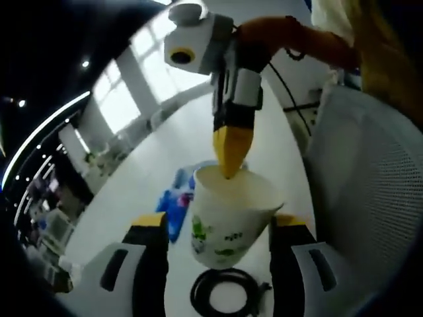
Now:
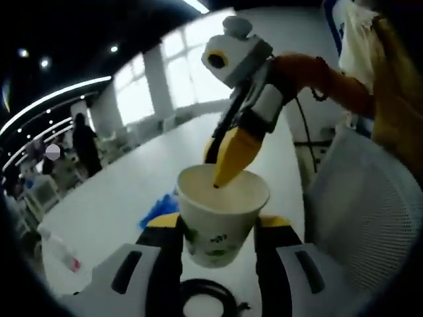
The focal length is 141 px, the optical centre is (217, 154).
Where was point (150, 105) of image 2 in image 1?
[134, 107]
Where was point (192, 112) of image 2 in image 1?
[177, 102]
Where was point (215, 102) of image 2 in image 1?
[198, 86]
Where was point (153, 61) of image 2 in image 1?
[127, 64]
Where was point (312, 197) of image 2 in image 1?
[312, 158]
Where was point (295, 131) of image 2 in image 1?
[281, 98]
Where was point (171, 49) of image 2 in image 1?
[142, 47]
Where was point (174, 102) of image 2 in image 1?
[157, 97]
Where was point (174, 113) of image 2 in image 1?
[159, 107]
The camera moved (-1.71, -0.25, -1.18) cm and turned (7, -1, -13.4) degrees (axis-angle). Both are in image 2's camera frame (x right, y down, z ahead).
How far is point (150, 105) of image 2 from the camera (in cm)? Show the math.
In image 1: (134, 107)
Lens distortion: too large to triangulate
Estimated depth ~ 305.6 cm
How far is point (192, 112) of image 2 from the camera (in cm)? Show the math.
In image 1: (177, 102)
Lens distortion: too large to triangulate
Estimated depth ~ 271.7 cm
